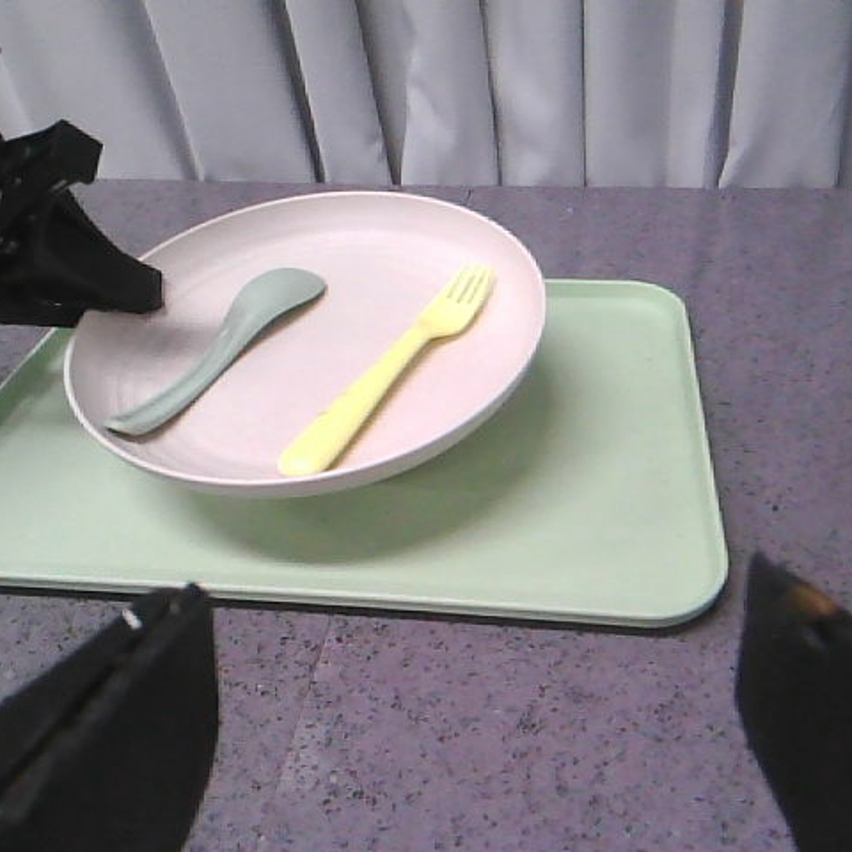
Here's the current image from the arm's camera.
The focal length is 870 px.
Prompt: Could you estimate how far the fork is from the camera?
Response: 46.0cm

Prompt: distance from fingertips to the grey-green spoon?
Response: 39.3cm

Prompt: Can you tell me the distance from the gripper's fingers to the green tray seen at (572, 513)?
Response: 28.6cm

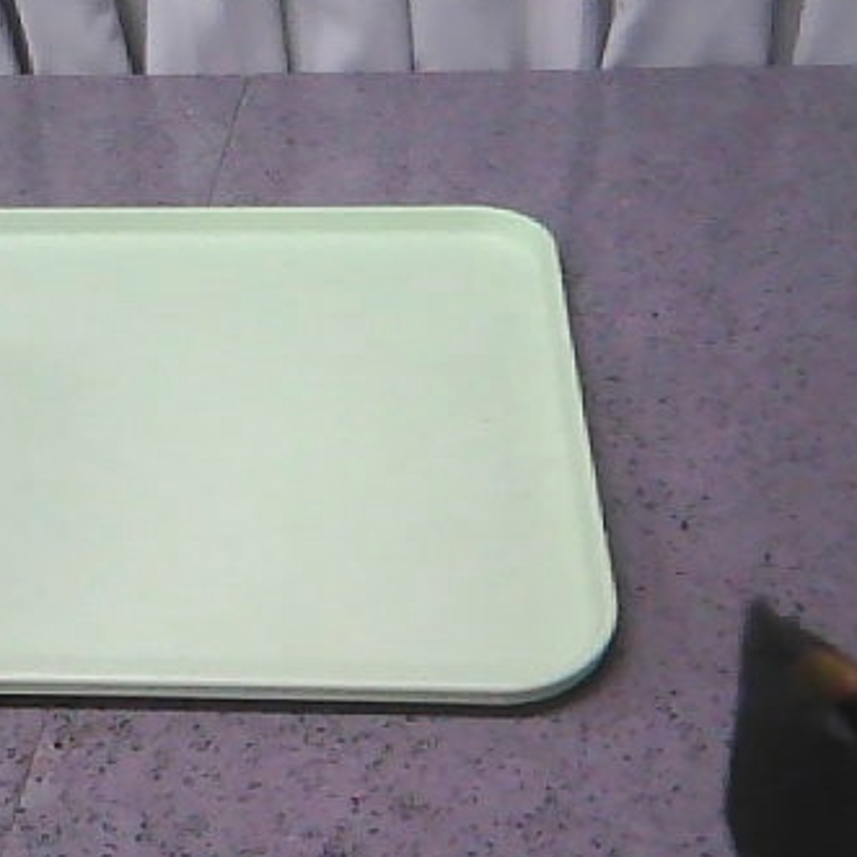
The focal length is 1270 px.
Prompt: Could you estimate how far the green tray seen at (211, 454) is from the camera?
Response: 43.9cm

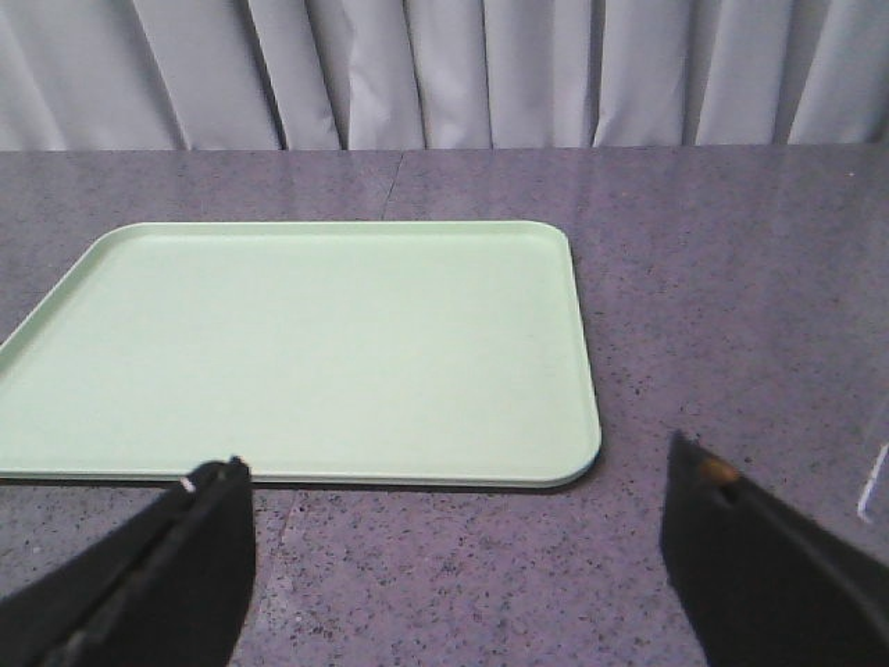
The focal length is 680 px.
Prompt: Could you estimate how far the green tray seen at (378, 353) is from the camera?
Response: 44.0cm

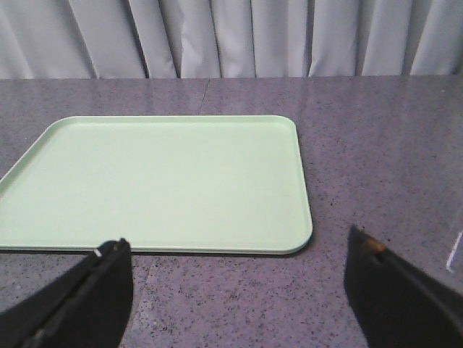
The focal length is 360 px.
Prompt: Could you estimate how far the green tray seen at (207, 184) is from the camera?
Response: 44.0cm

